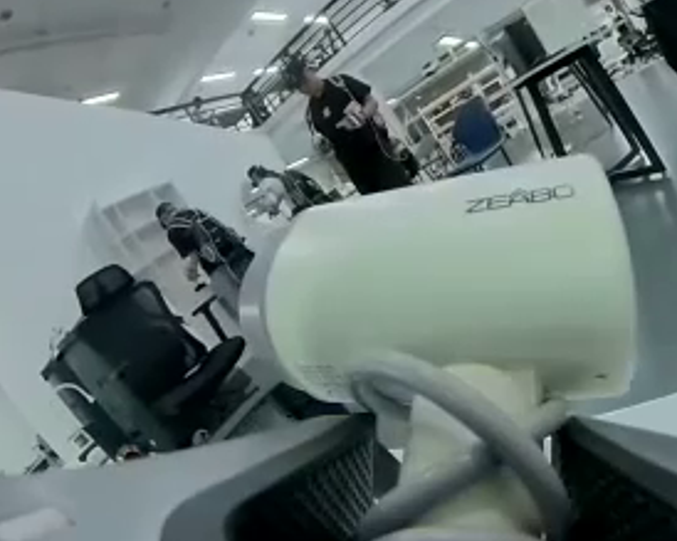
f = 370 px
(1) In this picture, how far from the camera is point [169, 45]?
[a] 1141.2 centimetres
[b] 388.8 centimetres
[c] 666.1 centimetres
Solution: [c] 666.1 centimetres
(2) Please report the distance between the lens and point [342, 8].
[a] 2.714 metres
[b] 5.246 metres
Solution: [b] 5.246 metres
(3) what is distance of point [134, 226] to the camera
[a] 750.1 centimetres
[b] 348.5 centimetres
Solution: [b] 348.5 centimetres
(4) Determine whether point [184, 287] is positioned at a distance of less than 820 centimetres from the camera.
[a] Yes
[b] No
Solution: [a] Yes
